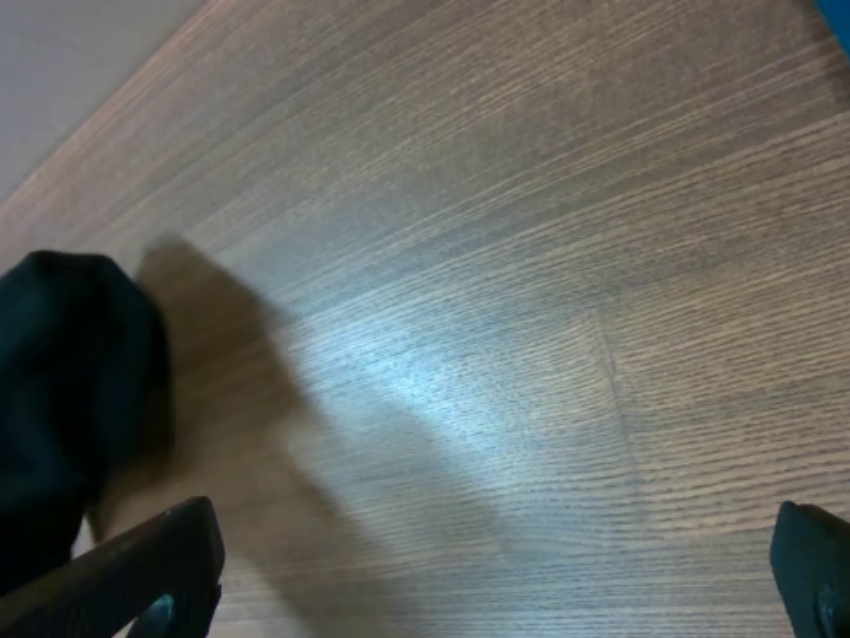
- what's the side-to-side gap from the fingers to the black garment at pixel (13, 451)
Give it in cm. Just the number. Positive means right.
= -27.4
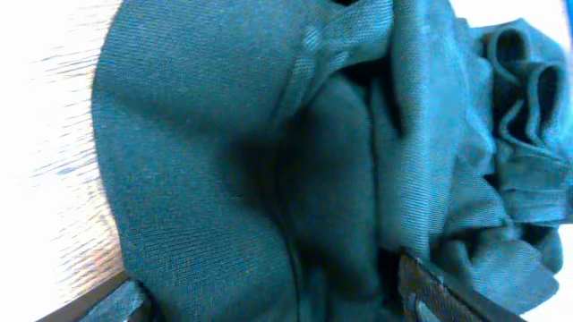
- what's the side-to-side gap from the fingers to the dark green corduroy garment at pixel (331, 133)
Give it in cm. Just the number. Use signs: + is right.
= +1.7
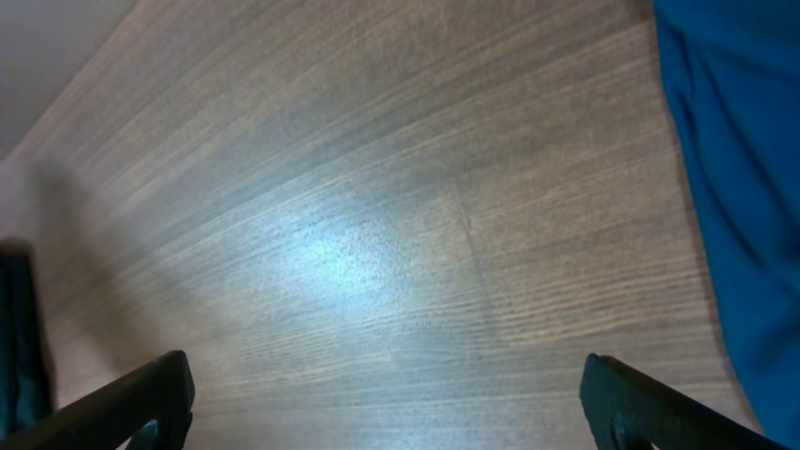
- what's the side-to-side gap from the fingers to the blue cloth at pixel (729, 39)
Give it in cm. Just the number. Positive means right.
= +13.3
